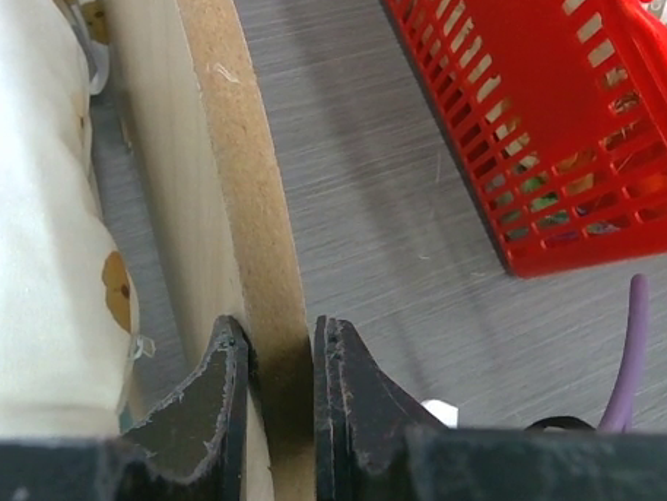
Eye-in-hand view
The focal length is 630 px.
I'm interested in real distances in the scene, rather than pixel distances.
how far is it the spot at pixel [469, 244] to the spot at pixel [434, 288] Answer: From the spot at pixel [469, 244] to the spot at pixel [434, 288] it is 2.0 inches.
What distance separates the spot at pixel [403, 368] from the camera? Answer: The range from the camera to the spot at pixel [403, 368] is 19.0 inches.
If I drew a straight line from the spot at pixel [237, 237] to the spot at pixel [567, 149], how long would it be? Answer: The actual distance between the spot at pixel [237, 237] and the spot at pixel [567, 149] is close to 13.4 inches.
Determine the distance from the spot at pixel [403, 368] to the spot at pixel [34, 301]. Answer: As the crow flies, the spot at pixel [403, 368] to the spot at pixel [34, 301] is 13.8 inches.
distance from camera to the spot at pixel [567, 149]? Answer: The range from the camera to the spot at pixel [567, 149] is 15.8 inches.
Give me the range from the camera to the spot at pixel [469, 244]. Answer: The spot at pixel [469, 244] has a depth from the camera of 20.7 inches.
Where along the depth axis is the spot at pixel [666, 326], counting from the camera? Answer: From where the picture was taken, the spot at pixel [666, 326] is about 22.0 inches away.
please estimate depth for the spot at pixel [434, 288] Answer: The spot at pixel [434, 288] appears at a camera distance of 19.9 inches.
